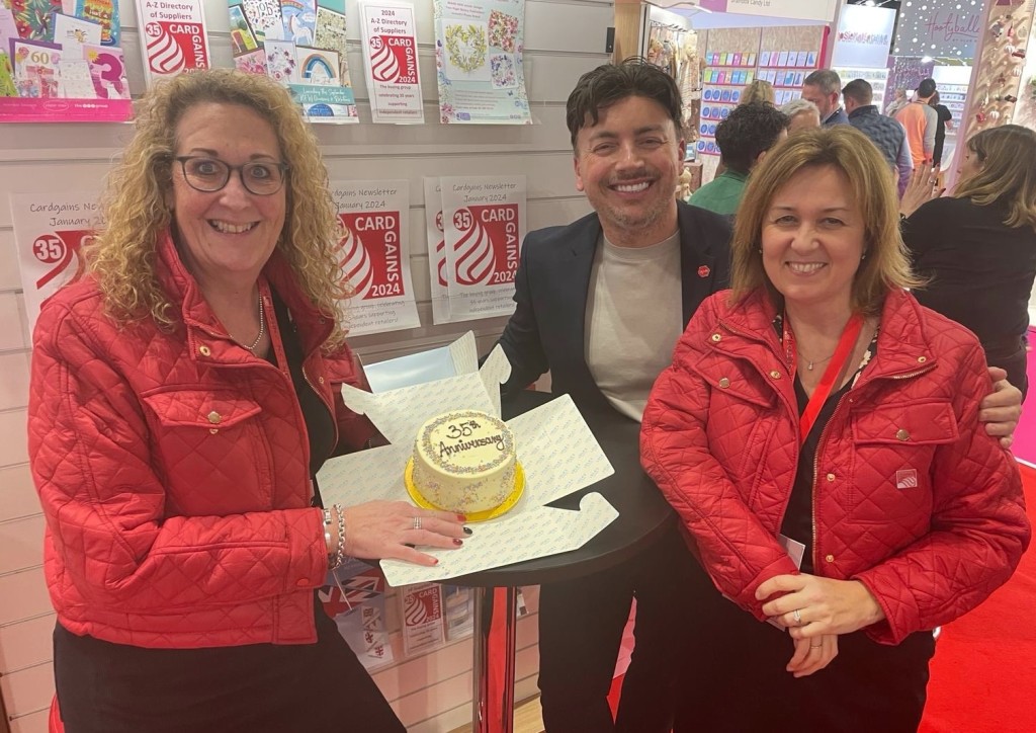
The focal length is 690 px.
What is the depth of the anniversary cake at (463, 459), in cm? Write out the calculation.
Edge pixels: (405, 473), (521, 473)
True size ≈ 21.4 cm
Apparent size = 521 - 405 = 116 px
Depth = focal length * true size / apparent size = 690 * 21.4 / 116 = 127.3 cm
